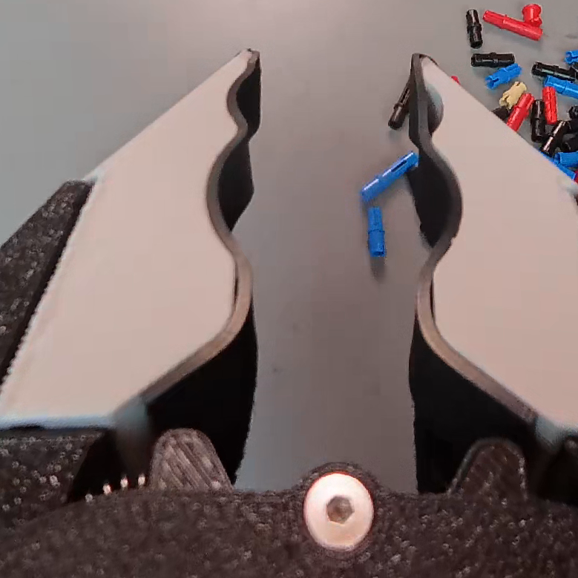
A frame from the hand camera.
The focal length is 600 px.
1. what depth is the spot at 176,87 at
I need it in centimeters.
Approximately 20.1 cm.
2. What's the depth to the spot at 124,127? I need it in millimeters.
Approximately 196 mm.
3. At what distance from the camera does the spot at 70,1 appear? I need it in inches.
Approximately 8.2 in.
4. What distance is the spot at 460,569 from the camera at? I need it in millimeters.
Approximately 55 mm.
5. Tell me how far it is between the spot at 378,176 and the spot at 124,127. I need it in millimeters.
Approximately 86 mm.
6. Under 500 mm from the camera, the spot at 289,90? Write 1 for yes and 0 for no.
1
